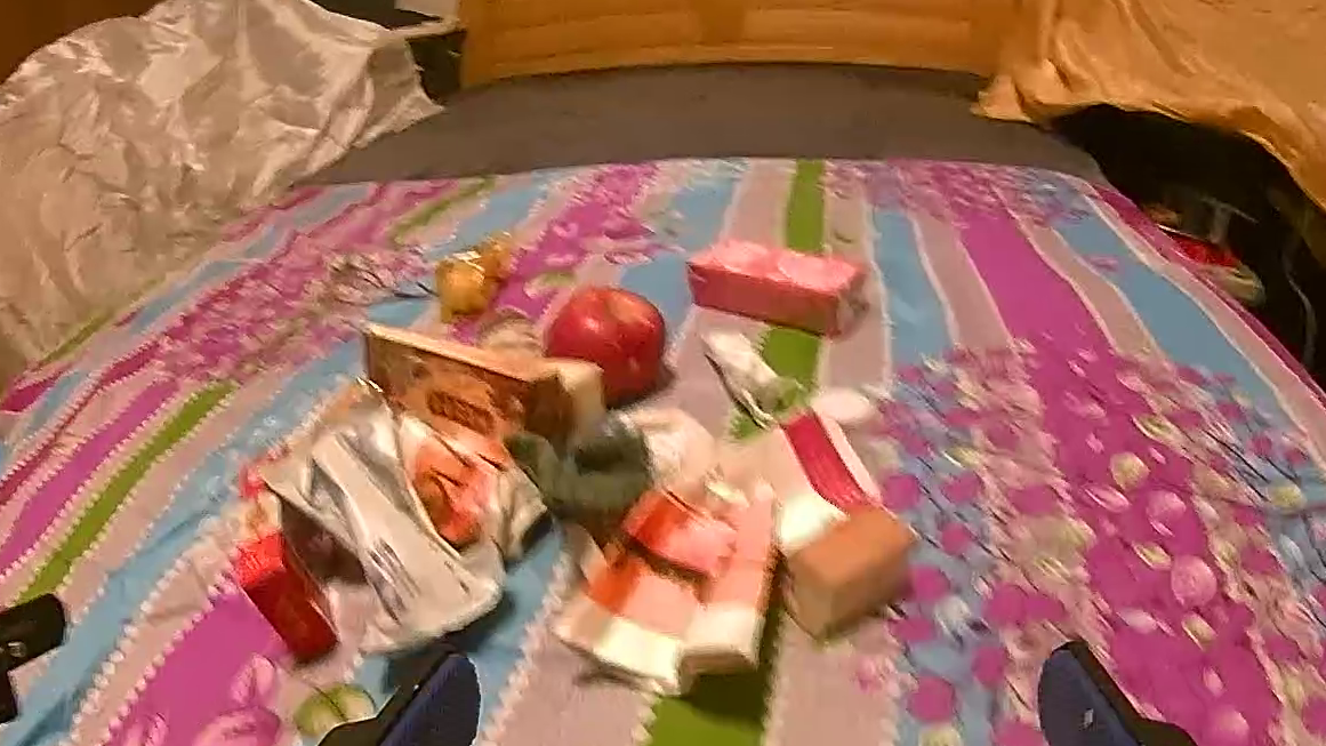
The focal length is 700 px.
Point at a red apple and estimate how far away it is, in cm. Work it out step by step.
Pixel: (609, 337)
Edges: (566, 300), (660, 381)
Apparent size = √((660 − 566)² + (381 − 300)²) = 124 px
Actual size ≈ 7.9 cm
Depth = focal length × actual size / apparent size = 700 × 7.9 / 124 = 44.6 cm
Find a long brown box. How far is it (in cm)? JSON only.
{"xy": [481, 386], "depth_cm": 35.2}
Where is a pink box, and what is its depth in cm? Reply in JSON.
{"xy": [778, 283], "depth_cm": 50.5}
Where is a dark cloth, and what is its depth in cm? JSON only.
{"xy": [589, 472], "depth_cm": 29.2}
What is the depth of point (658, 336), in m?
0.427
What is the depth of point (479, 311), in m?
0.543
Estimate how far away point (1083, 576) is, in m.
0.297
